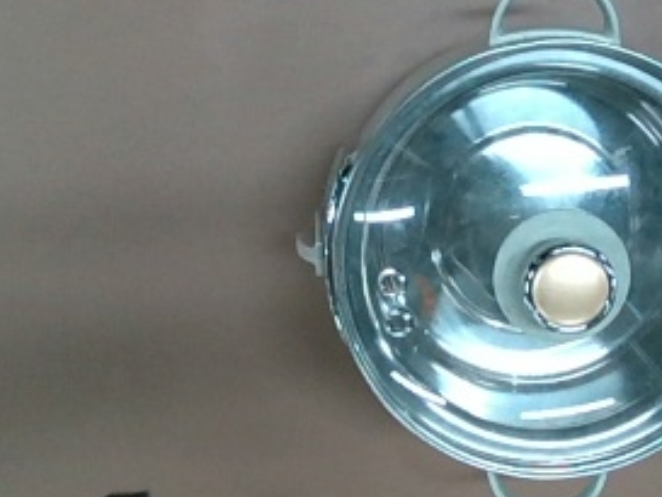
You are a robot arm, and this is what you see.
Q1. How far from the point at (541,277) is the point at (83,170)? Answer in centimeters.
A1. 33 cm

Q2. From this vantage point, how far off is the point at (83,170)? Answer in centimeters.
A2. 64 cm

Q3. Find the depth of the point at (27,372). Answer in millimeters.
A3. 673 mm

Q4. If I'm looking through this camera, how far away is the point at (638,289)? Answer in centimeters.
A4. 56 cm

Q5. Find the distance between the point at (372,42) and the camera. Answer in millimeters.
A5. 608 mm

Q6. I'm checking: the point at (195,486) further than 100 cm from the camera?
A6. no

